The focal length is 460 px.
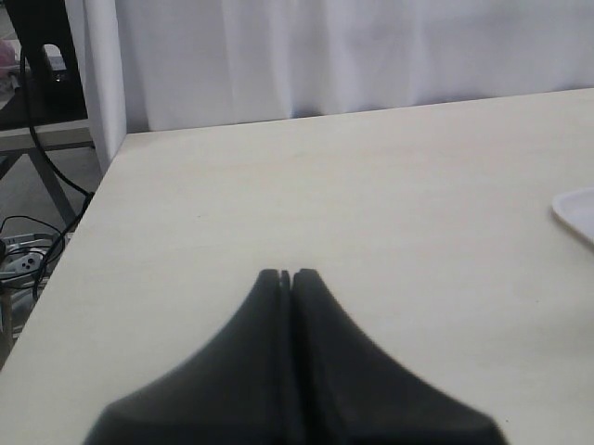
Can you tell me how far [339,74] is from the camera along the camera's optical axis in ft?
2.118

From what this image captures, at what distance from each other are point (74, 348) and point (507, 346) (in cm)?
31.7

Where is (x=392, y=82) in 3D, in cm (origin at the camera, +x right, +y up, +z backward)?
(13.9, 17.2, -65.7)

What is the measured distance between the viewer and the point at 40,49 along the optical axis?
0.743m

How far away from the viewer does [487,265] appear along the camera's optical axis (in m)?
0.381

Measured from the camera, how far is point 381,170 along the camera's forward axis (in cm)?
53.2

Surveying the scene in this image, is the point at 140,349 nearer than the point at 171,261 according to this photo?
Yes

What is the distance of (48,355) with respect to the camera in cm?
35.4

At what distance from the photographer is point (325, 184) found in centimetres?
51.7

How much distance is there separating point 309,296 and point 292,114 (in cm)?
59.5

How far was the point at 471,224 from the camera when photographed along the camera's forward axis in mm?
431

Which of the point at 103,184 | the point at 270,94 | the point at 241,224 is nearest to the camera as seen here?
the point at 241,224

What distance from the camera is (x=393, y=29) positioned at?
2.026 feet

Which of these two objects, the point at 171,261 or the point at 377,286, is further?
the point at 171,261

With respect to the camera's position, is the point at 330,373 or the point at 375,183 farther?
the point at 375,183

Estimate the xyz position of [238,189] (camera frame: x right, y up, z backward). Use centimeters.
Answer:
(-6.6, 1.4, -52.5)

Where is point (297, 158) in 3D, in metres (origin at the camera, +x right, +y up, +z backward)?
(0.003, 0.054, -0.573)

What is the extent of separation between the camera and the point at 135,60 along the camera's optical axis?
2.073ft

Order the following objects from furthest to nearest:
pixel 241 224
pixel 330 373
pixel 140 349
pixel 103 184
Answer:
pixel 103 184
pixel 241 224
pixel 140 349
pixel 330 373

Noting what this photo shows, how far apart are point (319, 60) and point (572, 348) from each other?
46.8 centimetres

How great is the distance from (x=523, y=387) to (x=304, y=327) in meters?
0.255

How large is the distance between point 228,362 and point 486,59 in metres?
0.678

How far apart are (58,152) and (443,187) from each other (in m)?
0.606
